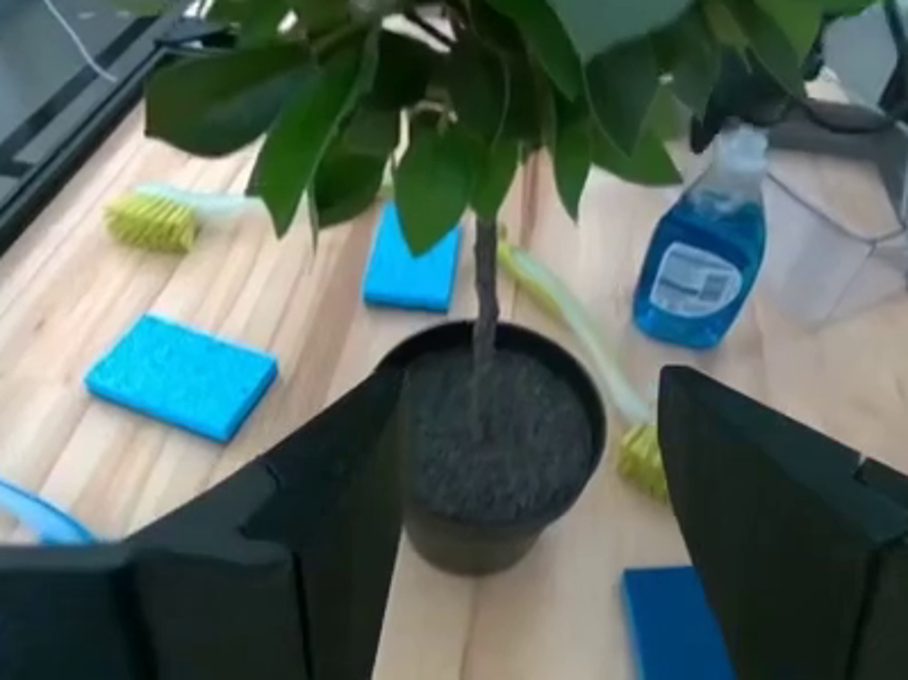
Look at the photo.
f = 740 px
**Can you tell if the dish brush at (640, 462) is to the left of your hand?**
No.

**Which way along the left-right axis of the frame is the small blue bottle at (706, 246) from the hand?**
Right.

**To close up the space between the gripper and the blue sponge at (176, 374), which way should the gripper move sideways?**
Left.

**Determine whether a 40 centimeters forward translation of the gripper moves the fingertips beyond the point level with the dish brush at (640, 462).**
Yes.

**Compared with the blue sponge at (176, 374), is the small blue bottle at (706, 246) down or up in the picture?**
Up.

